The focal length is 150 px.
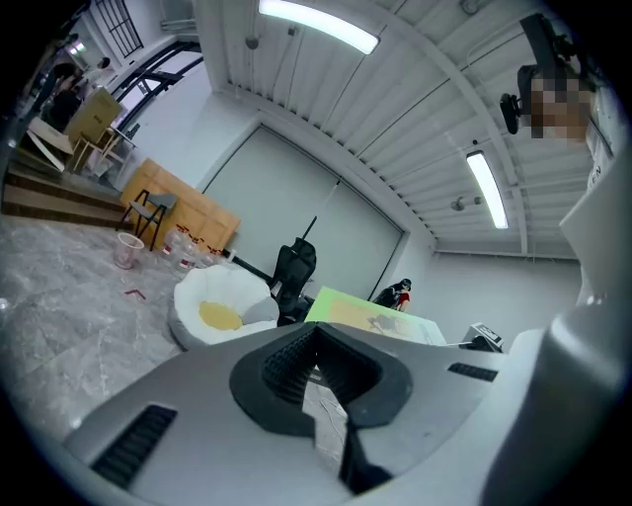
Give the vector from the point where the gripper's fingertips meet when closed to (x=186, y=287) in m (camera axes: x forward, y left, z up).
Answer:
(0.766, 0.956, -0.217)

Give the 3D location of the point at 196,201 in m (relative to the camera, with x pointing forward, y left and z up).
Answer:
(1.701, 1.667, 0.687)

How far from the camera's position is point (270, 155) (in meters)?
2.23

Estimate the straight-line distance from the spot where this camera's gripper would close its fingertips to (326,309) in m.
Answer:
0.12

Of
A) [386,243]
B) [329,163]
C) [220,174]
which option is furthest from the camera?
[386,243]

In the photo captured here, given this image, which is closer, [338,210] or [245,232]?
[245,232]

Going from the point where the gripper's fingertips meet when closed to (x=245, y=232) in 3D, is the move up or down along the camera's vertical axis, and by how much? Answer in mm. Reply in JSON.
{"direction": "up", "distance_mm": 322}

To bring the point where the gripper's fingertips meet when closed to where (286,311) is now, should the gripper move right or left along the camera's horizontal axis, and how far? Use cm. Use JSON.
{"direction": "left", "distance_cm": 30.7}

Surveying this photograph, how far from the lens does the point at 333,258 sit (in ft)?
8.39

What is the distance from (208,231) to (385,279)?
3114 mm

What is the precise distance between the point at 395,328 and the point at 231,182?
8.722ft

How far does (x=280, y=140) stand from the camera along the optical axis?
2268mm

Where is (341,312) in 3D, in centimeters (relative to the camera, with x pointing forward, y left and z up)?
(22.3, -4.0, -9.9)

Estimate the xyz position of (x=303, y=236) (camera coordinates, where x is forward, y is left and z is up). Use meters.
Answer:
(2.409, 0.193, 0.221)

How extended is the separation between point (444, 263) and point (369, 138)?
298.3cm

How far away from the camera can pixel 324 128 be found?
211.5 centimetres

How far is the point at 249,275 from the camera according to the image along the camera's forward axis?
55.11 inches

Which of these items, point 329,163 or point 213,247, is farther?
point 329,163

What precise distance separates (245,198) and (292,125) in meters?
1.46

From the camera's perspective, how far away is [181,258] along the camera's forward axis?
140.3cm

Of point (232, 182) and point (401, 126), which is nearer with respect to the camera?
point (401, 126)

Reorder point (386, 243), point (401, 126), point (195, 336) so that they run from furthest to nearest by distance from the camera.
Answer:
point (386, 243)
point (401, 126)
point (195, 336)

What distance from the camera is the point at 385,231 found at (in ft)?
9.44

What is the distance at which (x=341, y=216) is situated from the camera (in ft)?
8.50

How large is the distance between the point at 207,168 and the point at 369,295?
3564mm

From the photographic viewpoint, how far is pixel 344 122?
181.8 centimetres

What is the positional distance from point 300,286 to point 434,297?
2.89 m
